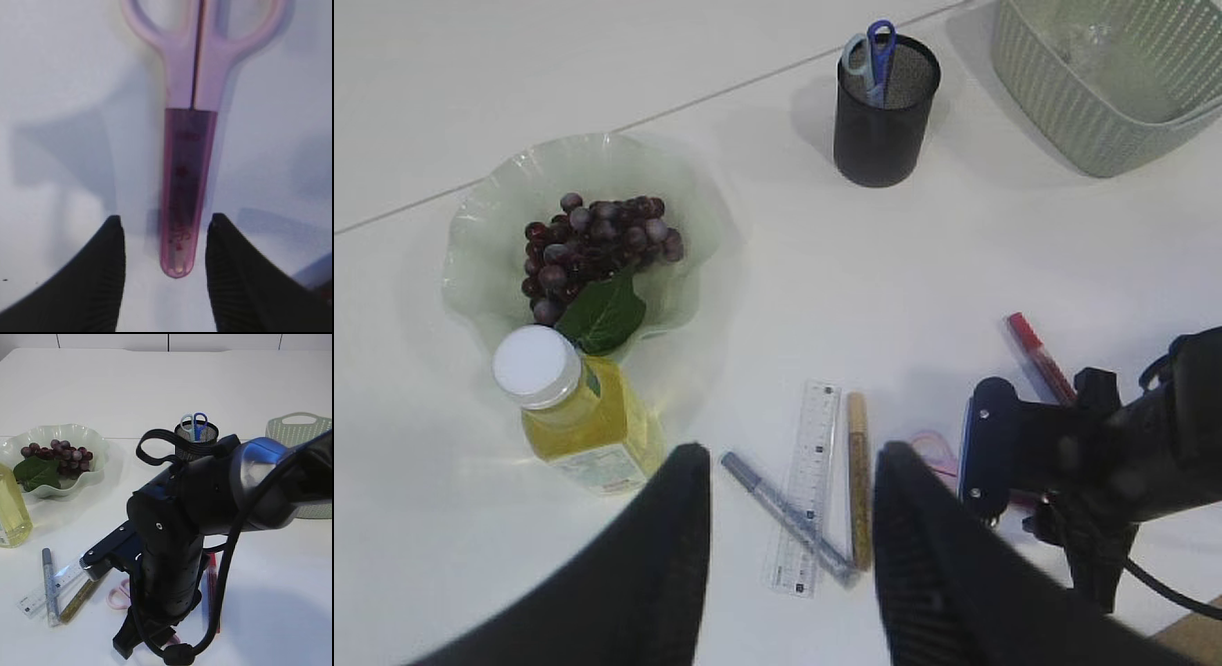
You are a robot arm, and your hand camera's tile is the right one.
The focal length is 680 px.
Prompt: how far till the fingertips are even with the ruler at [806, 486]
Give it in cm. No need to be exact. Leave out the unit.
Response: 33

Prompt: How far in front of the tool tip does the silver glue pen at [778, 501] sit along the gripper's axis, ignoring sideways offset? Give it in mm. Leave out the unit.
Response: 319

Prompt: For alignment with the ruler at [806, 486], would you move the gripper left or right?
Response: right

